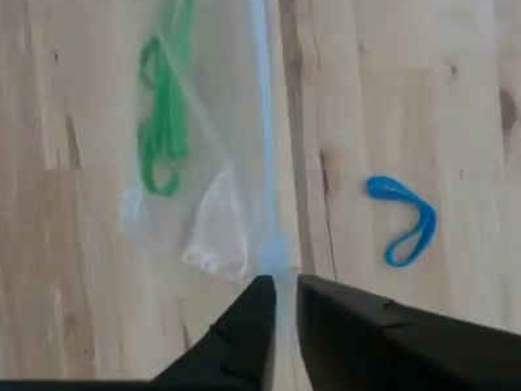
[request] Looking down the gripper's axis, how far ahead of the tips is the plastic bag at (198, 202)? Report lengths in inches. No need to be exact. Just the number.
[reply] 5
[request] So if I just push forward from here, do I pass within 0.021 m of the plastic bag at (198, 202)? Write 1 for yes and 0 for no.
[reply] 0
